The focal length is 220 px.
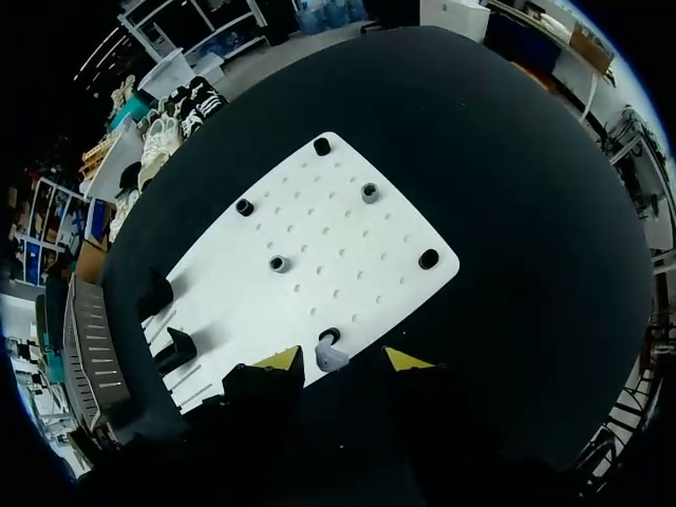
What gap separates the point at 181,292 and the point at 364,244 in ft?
0.578

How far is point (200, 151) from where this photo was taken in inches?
8.53

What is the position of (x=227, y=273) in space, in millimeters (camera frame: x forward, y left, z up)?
(165, 94, -6)

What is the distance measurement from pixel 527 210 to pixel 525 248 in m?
0.036

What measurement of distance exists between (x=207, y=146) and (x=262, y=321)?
23.1cm

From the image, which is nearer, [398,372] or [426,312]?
[398,372]

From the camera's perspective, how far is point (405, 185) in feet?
0.528

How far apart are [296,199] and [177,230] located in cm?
15.2

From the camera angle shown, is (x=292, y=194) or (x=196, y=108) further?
(x=196, y=108)

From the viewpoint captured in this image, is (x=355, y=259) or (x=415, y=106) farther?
(x=415, y=106)

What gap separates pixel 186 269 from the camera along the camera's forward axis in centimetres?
17.5

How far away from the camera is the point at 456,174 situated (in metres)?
0.155

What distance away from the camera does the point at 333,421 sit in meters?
0.140

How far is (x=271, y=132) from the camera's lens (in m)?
0.196

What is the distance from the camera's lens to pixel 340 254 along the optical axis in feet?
0.500

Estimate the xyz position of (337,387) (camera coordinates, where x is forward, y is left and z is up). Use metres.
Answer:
(0.145, 0.004, -0.089)

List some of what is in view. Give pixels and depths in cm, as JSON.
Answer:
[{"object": "small grey earbud", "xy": [330, 356], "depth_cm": 11.0}, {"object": "white board", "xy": [317, 243], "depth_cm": 15.6}]

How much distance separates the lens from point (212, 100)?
500 millimetres
